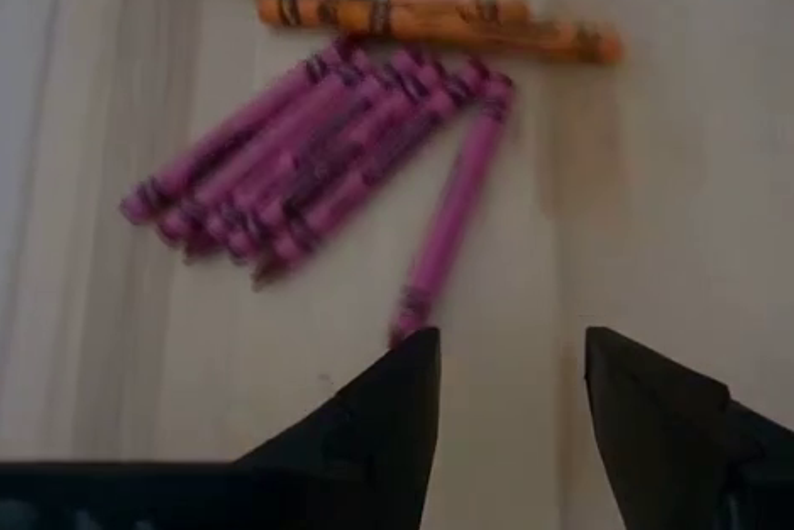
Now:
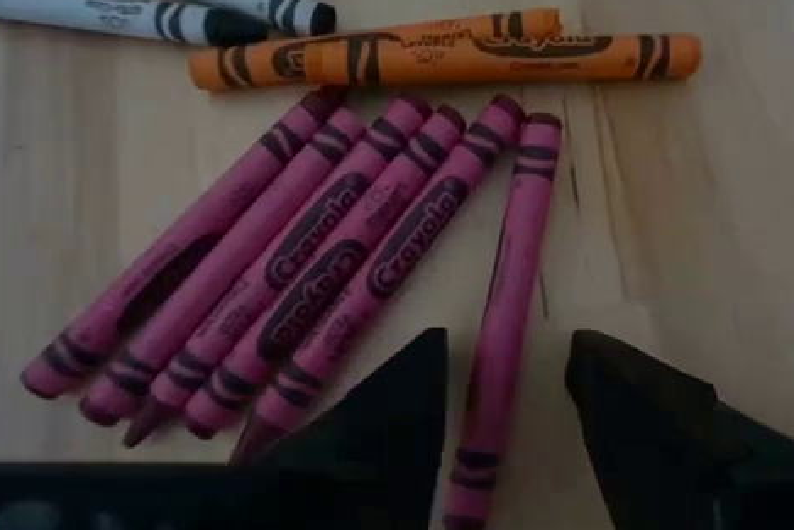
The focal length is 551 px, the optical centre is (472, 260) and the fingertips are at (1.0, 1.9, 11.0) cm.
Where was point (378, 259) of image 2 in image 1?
[372, 161]
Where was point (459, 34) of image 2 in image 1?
[450, 7]
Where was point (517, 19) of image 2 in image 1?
[493, 1]
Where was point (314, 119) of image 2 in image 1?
[340, 56]
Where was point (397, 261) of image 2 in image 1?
[384, 164]
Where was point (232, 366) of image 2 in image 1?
[263, 217]
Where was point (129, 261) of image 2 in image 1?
[198, 137]
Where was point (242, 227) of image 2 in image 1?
[280, 123]
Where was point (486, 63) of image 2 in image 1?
[467, 32]
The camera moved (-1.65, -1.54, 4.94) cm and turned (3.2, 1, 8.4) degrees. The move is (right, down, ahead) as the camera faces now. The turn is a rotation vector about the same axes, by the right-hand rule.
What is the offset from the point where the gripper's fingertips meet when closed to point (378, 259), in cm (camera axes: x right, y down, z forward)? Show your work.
Same point in image 1: (372, 161)
Lens distortion: small
With the camera's turn undone = (372, 161) rotated by (-3.2, -1, -8.4) degrees = (352, 208)
Shift in y = 208 - 259 = -51 px
Pixels from centre = 208 - 260 = -52 px
Depth = (focal length * move down - pixels from centre * move ahead) / shift = (551 * (-1.54) - (-52) * 4.94) / (-51) = (-848.54 - (-256.88)) / (-51) = -591.66 / (-51) = 11.6 cm
Right of the camera = (x - centre x) * depth / focal length = (378 - 472) * 11.6 / 551 = -2.0 cm
Down from the camera = (y - centre y) * depth / focal length = (259 - 260) * 11.6 / 551 = 0.0 cm
Offset = (right, down, depth) - fingertips = (-2.0, 0.0, 11.6) - (1.0, 1.9, 11.0) = (-3.0, -1.9, 0.6) cm
Between the fingers? maybe
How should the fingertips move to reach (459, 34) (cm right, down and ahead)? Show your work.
Same point in image 1: (450, 7)
Lens distortion: small
With the camera's turn undone = (450, 7) rotated by (-3.2, -1, -8.4) degrees = (407, 49)
Shift in x = 407 - 459 = -52 px
Pixels from centre = 407 - 472 = -65 px
Depth = (focal length * move right - pixels from centre * move ahead) / shift = (551 * (-1.65) - (-65) * 4.94) / (-52) = (-909.15 - (-321.1)) / (-52) = -588.05 / (-52) = 11.3 cm
Right of the camera = (x - centre x) * depth / focal length = (459 - 472) * 11.3 / 551 = -0.3 cm
Down from the camera = (y - centre y) * depth / focal length = (34 - 260) * 11.3 / 551 = -4.6 cm
Offset = (right, down, depth) - fingertips = (-0.3, -4.6, 11.3) - (1.0, 1.9, 11.0) = (-1.3, -6.5, 0.3) cm
Between the fingers? no
